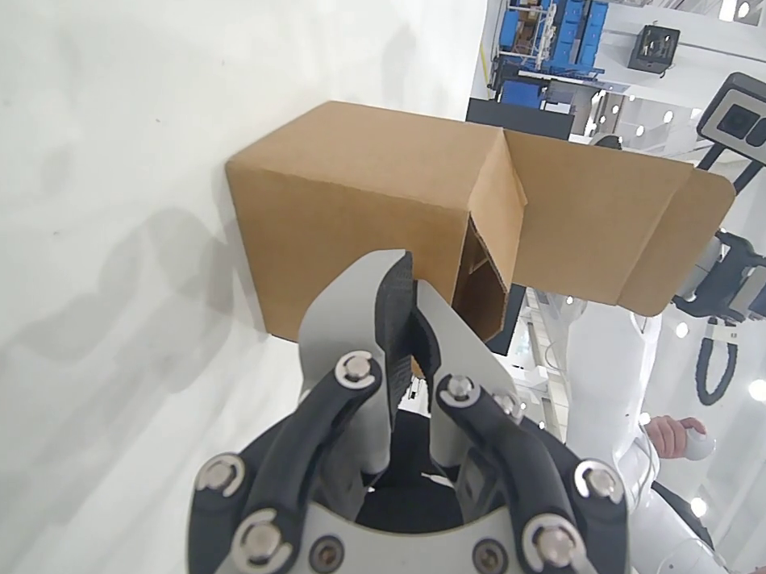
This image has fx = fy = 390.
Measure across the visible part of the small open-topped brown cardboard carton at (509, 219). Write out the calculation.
True size ~ 19.2 cm
Edge pixels: (238, 221), (722, 219)
Size in pixels = sqrt((722 - 238)**2 + (221 - 219)**2) = 484 px
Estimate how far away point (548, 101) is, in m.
6.46
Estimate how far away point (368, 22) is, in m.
0.21
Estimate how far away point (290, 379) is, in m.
0.22
